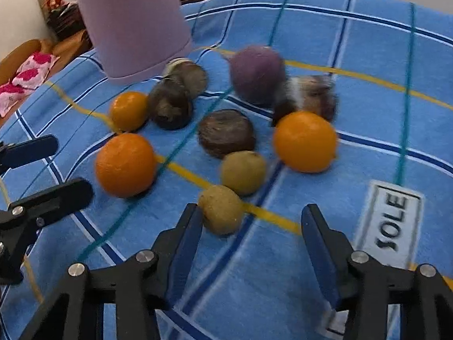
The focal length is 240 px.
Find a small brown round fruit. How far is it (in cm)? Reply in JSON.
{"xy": [222, 209], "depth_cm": 11.6}
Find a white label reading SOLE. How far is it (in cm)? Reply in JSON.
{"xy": [391, 211], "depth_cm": 12.1}
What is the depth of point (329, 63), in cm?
22.4
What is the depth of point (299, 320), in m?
0.09
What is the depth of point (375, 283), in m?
0.06
